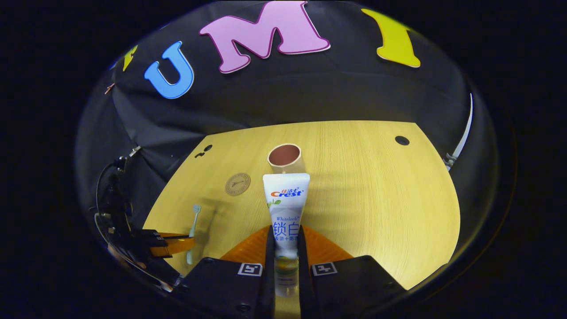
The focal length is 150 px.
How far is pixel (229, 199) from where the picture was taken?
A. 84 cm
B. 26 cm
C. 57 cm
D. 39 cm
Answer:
D
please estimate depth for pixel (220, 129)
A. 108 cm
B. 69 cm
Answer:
B
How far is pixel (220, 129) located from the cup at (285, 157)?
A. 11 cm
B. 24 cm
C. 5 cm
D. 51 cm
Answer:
D
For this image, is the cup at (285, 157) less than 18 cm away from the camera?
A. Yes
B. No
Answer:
B
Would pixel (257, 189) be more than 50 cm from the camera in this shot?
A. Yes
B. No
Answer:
B
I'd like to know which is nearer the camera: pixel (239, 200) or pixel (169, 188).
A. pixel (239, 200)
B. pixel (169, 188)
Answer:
A
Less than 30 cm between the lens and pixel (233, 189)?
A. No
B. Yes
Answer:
A
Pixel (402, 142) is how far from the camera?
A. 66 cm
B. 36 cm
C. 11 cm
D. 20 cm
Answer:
B
